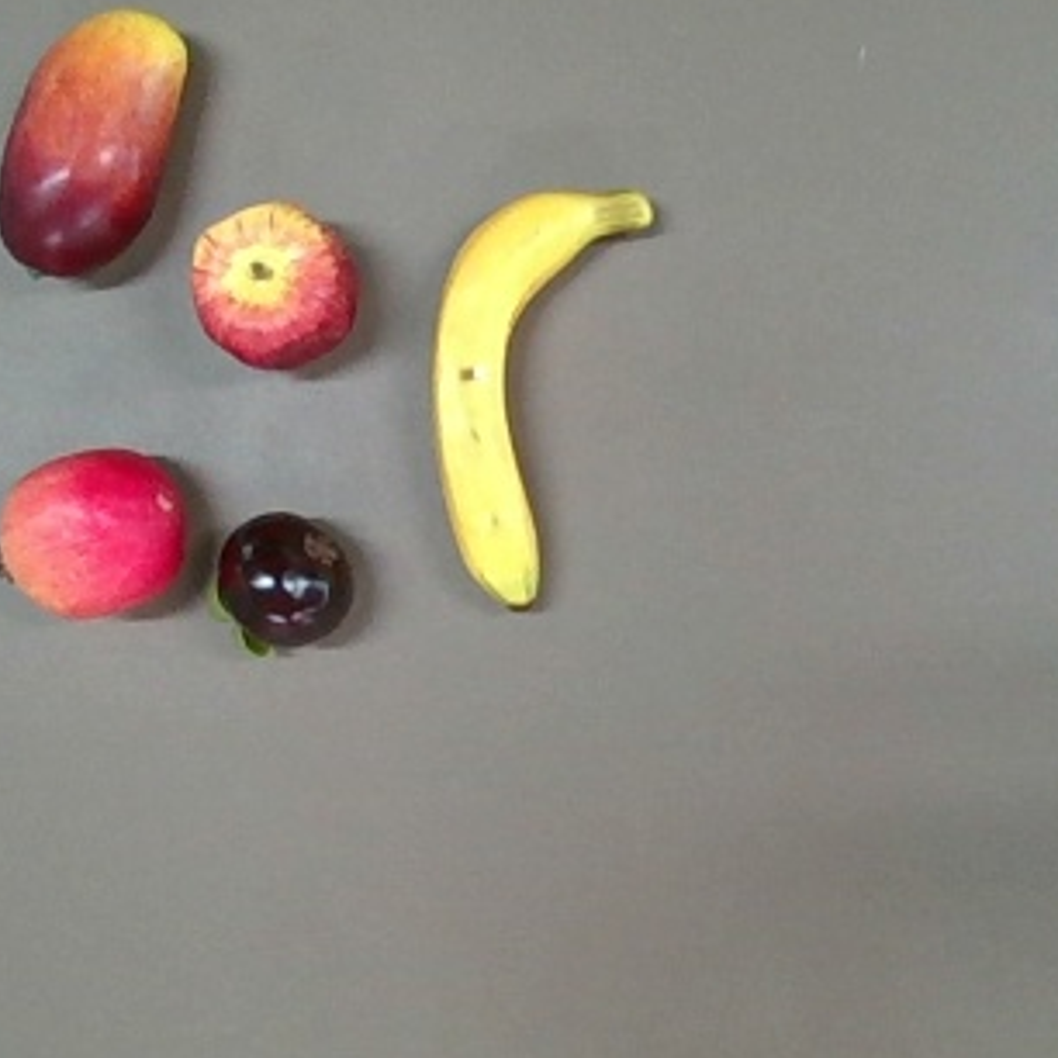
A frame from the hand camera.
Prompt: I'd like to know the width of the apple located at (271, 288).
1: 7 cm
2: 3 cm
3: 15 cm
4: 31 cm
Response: 1

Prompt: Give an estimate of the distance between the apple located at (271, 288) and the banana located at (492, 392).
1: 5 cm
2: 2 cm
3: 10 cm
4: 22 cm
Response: 3

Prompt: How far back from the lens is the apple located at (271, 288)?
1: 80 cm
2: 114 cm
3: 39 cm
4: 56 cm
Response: 4

